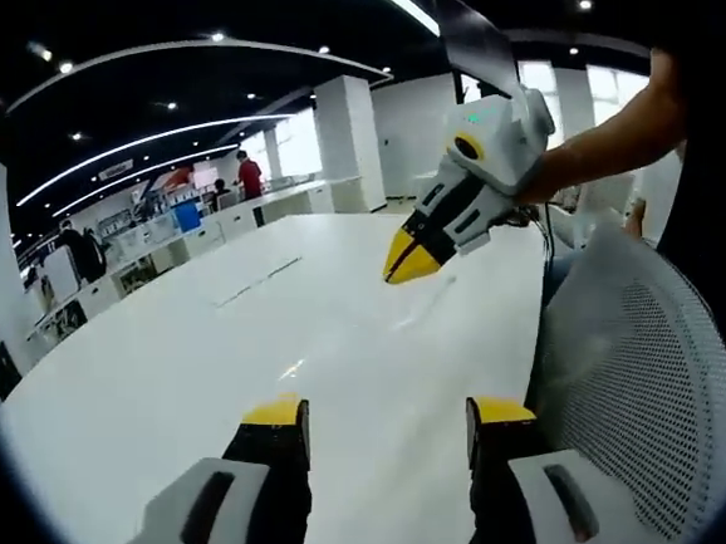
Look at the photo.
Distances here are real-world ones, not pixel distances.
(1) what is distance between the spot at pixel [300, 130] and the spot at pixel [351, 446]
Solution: Looks like 611.7 centimetres.
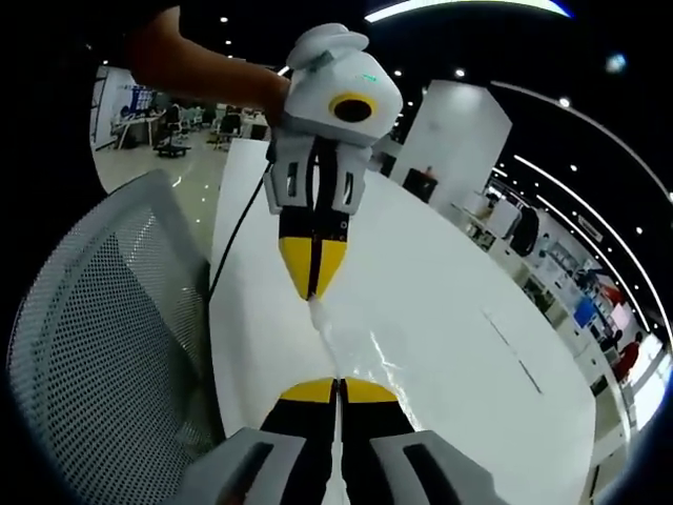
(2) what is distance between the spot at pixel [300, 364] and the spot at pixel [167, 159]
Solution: Looks like 446.3 centimetres.
